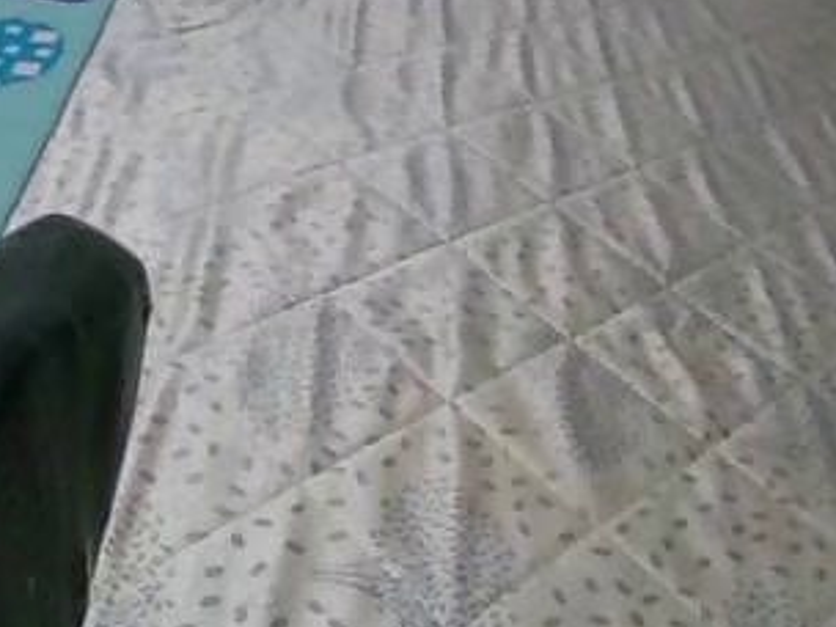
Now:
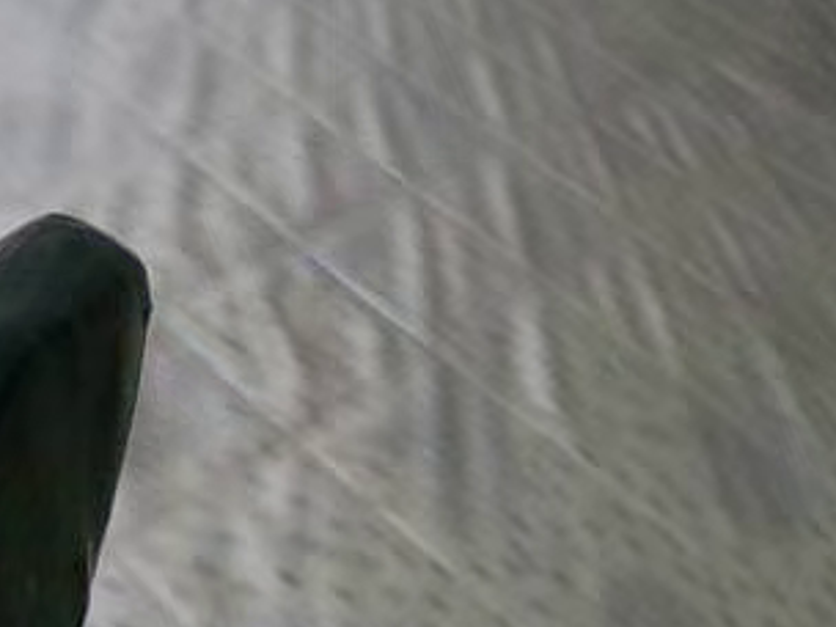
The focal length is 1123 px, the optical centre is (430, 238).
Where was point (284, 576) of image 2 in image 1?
[727, 557]
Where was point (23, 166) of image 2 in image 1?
[437, 216]
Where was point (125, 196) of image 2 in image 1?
[521, 243]
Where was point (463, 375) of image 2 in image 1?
[827, 402]
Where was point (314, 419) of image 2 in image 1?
[718, 432]
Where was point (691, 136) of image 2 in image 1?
out of view
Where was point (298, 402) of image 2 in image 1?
[701, 418]
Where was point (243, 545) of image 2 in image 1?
[688, 530]
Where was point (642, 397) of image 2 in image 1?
out of view
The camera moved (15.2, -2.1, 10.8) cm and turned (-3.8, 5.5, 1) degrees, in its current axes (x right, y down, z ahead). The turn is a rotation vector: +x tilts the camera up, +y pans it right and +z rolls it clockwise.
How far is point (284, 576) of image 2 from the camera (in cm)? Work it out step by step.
In image 1: (727, 557)
Lens distortion: small
With the camera's turn undone = (727, 557) rotated by (3.8, -5.5, -1) degrees = (615, 468)
Shift in x = 615 − 284 = 331 px
Pixels from centre = 615 − 430 = 185 px
Depth = (focal length × move right − pixels from centre × move ahead) ÷ shift = (1123 × 15.2 − 185 × 10.8) ÷ 331 = (17069.6 − 1998) ÷ 331 = 15071.6 ÷ 331 = 45.5 cm
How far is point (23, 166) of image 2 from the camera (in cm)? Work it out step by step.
In image 1: (437, 216)
Lens distortion: small
With the camera's turn undone = (437, 216) rotated by (3.8, -5.5, -1) degrees = (328, 142)
Shift in x = 328 − 23 = 305 px
Pixels from centre = 328 − 430 = -102 px
Depth = (focal length × move right − pixels from centre × move ahead) ÷ shift = (1123 × 15.2 − (-102) × 10.8) ÷ 305 = (17069.6 − (-1101.6)) ÷ 305 = 18171.2 ÷ 305 = 59.6 cm
